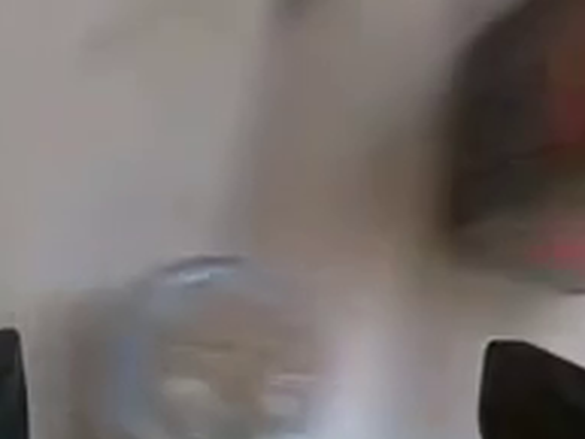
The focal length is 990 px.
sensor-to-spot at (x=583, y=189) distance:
19.4cm.
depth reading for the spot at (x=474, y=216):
23.6cm.
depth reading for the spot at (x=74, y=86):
23.8cm.
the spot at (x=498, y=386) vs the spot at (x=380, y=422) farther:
The spot at (x=380, y=422).
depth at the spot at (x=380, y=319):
24.4cm.
